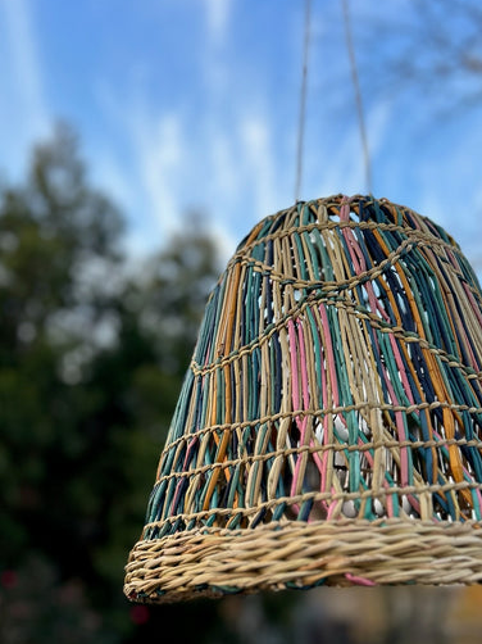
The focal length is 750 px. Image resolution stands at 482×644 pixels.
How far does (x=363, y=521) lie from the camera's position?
0.55 metres

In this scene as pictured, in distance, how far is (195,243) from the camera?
8.20 m

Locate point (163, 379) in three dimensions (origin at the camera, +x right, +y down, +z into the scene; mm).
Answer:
(-727, 537, 7068)

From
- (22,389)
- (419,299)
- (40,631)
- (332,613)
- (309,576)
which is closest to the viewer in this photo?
(309,576)

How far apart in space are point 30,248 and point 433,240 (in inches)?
256

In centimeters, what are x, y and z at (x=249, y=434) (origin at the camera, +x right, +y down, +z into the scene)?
(1, 10, 67)

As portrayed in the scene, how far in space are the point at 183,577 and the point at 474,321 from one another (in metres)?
0.37

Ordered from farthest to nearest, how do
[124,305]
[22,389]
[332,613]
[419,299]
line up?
[332,613] > [124,305] > [22,389] > [419,299]

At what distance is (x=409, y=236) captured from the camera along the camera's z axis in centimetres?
76

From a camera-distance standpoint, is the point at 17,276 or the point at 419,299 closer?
the point at 419,299

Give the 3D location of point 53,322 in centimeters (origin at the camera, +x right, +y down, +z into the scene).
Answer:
(-182, 1, 739)

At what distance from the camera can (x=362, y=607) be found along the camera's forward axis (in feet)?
43.5

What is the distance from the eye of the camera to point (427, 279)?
73 cm

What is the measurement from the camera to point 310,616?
13364 millimetres

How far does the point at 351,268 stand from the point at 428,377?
13cm

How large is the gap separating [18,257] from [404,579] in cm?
685

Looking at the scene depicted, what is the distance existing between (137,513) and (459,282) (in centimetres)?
633

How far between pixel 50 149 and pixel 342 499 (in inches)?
309

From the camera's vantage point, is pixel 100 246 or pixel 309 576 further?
pixel 100 246

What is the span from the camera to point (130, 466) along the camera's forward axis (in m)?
6.75

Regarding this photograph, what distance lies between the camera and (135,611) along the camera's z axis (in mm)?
6889

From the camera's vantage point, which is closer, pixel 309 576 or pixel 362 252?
pixel 309 576

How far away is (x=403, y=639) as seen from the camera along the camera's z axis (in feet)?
41.4
